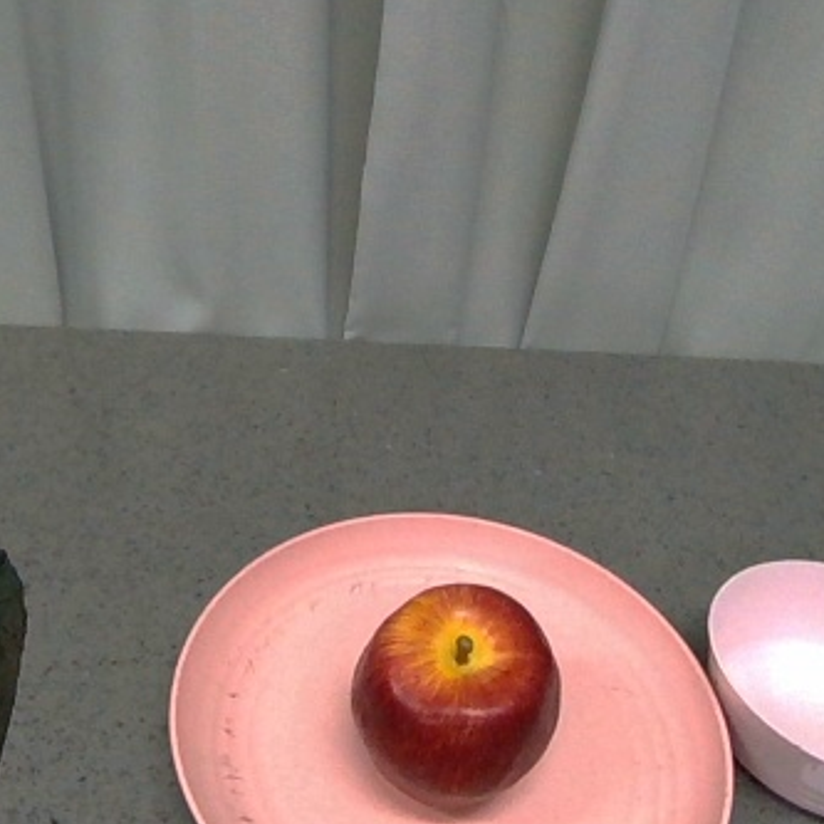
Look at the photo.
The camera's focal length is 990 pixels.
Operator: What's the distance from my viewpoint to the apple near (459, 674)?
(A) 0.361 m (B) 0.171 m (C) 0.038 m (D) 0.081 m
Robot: A
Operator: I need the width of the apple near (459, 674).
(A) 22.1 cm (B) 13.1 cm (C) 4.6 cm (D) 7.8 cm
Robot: D
